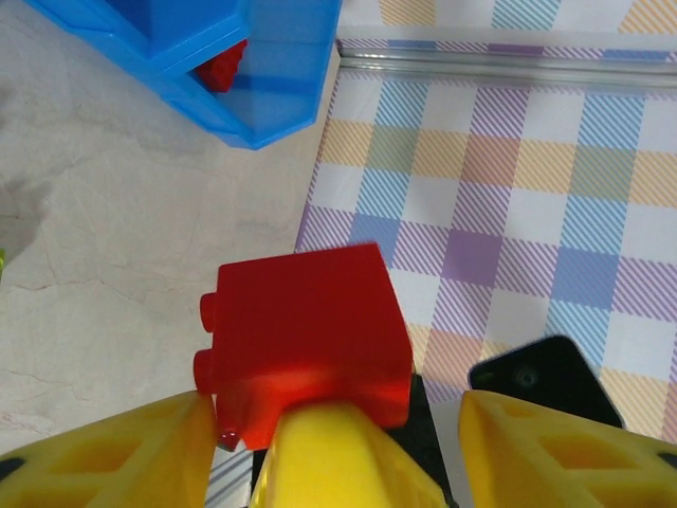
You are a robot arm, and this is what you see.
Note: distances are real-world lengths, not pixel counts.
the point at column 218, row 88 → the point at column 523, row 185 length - 0.532 m.
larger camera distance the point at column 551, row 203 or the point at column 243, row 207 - The point at column 551, row 203.
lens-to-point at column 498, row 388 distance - 0.153 m.
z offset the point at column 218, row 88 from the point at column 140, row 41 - 0.152 m.
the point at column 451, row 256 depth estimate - 0.720 m.
